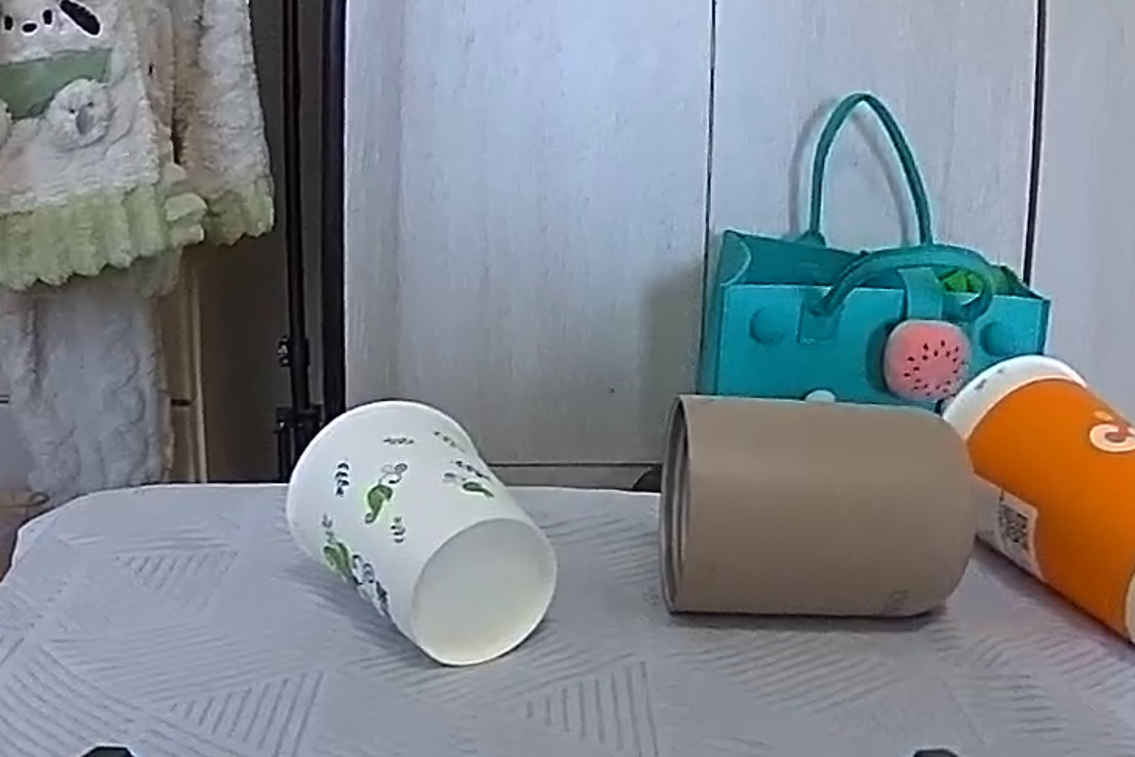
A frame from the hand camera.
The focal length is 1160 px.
Q1. With x counting up from the image's left edge, would assigning the orange cup at <1100, 513>'s x to the tan cup at <813, 521> by mistake give an x that is too small or too large?
A1. too large

Q2. Which way could the tan cup at <813, 521> slide in the image and risk hitting the orange cup at <1100, 513>, left or right?
A2. right

